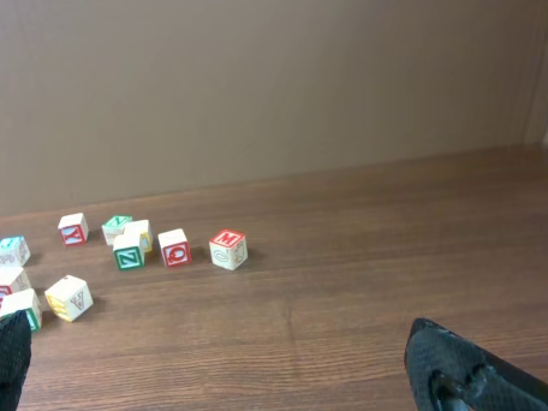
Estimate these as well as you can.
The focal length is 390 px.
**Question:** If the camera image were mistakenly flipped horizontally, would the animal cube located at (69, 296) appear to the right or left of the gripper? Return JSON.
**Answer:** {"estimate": "right"}

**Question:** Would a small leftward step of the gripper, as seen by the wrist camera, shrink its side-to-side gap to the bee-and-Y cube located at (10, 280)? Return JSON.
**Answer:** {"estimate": "yes"}

